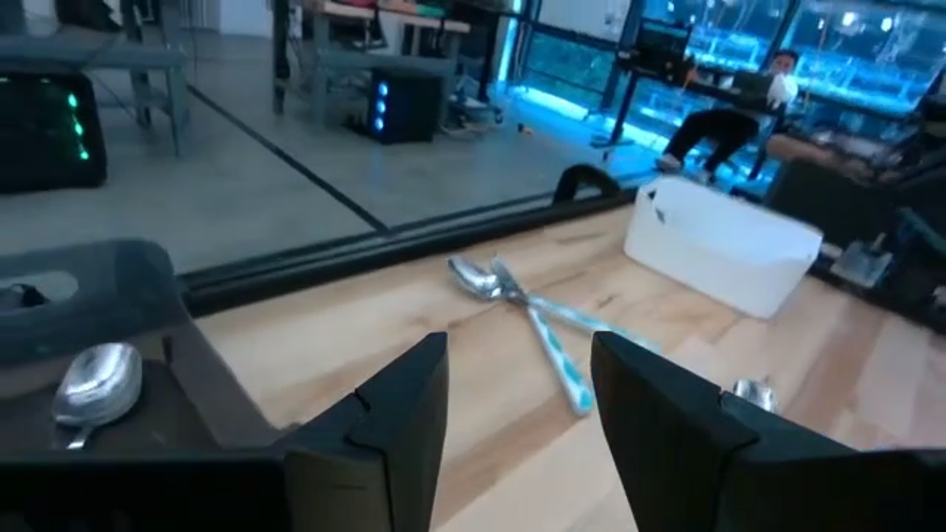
How far should the fingers shift up or down, in the wrist frame, to be in line with the spoon located at (96, 386)?
1: down by 3.6 inches
2: up by 3.6 inches
Answer: 1
What forward advance puts the fingertips level with the spoon located at (96, 386)?
1: 4.8 inches
2: 2.6 inches
Answer: 1
Before grasping the spoon located at (96, 386), does the gripper need to go left?
1: No
2: Yes
Answer: 2
